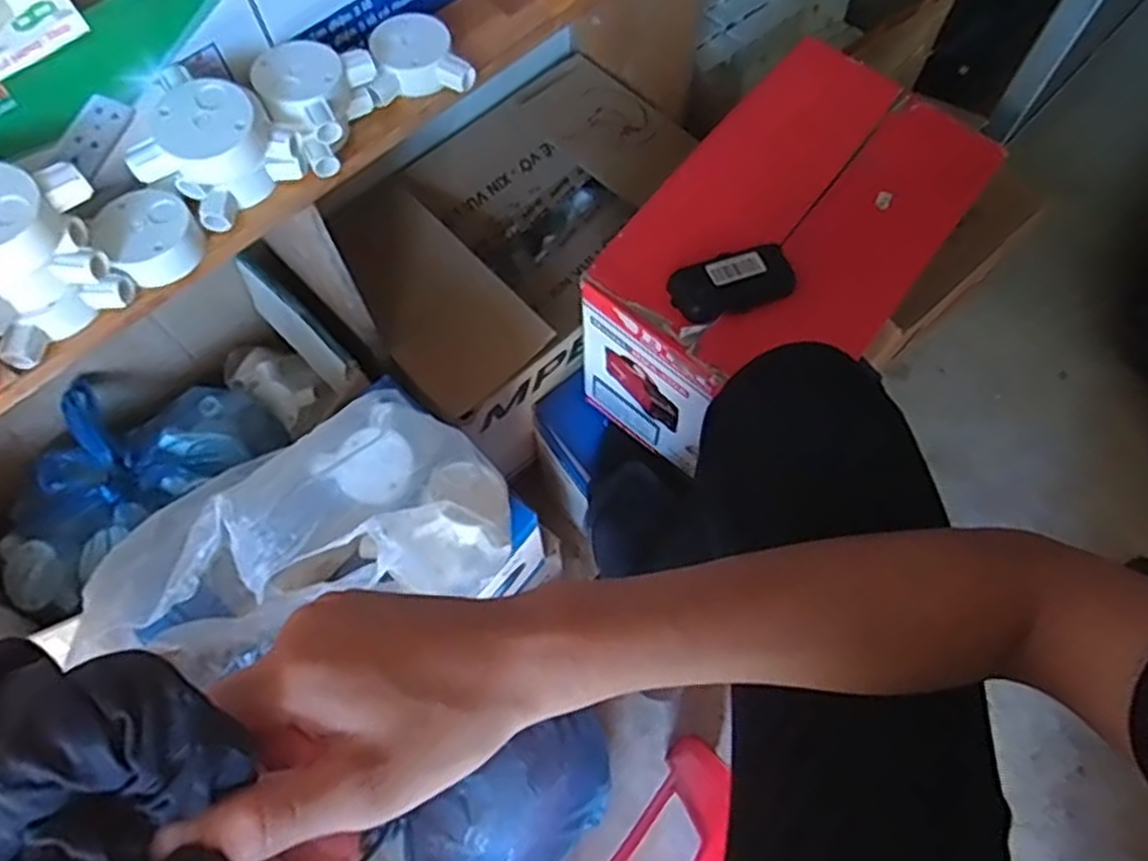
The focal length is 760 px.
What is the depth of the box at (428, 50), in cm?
63.2
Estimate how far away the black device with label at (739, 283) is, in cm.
65.9
